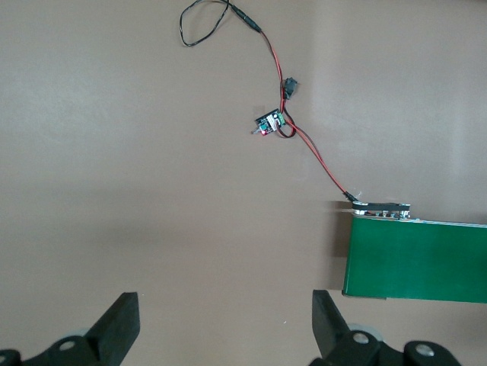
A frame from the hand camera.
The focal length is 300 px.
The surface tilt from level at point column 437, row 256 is 2°.
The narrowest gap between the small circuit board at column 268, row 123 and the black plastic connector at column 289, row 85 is 2.6cm.
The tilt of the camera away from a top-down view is 7°.
